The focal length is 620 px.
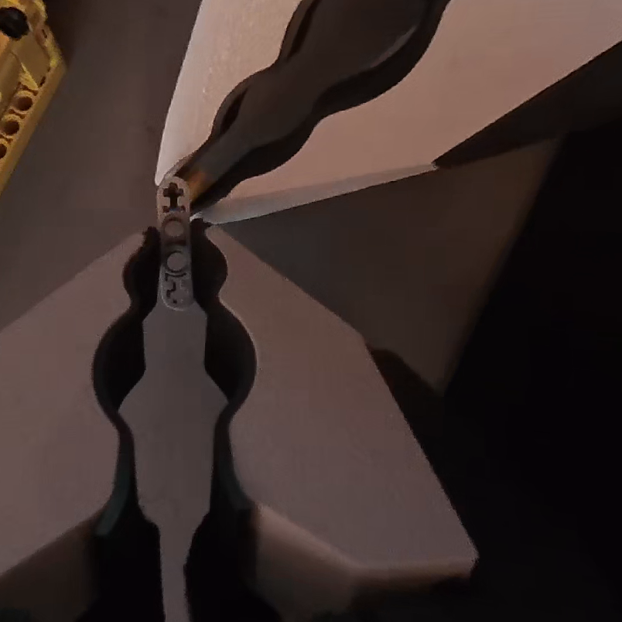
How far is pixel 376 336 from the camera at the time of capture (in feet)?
0.600

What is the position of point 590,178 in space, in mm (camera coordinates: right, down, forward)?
(71, -36, 185)

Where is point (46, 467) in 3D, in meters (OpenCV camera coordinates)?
(-0.033, 0.019, 0.072)

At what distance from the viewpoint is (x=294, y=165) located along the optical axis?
0.458ft

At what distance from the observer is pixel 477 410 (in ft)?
0.566

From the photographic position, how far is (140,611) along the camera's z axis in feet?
0.532

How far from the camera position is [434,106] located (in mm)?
129

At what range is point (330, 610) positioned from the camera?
6.9 cm

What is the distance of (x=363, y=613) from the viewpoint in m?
0.066

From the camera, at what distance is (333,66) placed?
19.1cm

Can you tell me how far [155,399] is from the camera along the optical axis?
0.170 meters
